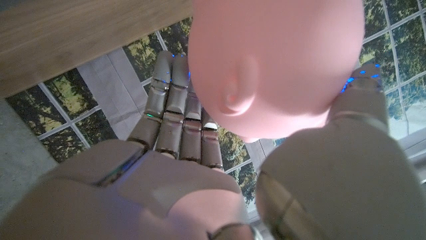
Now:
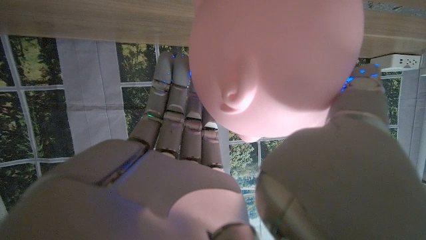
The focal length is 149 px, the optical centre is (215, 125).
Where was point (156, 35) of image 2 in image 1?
[152, 19]
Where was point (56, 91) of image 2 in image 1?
[96, 113]
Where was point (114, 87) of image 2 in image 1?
[137, 89]
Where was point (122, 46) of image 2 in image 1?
[129, 48]
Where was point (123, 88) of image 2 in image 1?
[145, 86]
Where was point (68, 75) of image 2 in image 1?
[98, 95]
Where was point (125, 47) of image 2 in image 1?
[132, 48]
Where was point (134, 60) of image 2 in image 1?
[144, 56]
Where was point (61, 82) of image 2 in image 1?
[96, 103]
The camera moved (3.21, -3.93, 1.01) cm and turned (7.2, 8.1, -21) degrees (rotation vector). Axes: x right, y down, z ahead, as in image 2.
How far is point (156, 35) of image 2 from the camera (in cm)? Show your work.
Same point in image 1: (152, 19)
Lens distortion: small, but non-square pixels can throw off triangulation
Depth ≈ 37.7 cm
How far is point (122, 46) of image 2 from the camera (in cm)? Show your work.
Same point in image 1: (129, 48)
Lens distortion: small, but non-square pixels can throw off triangulation
Depth ≈ 43.2 cm
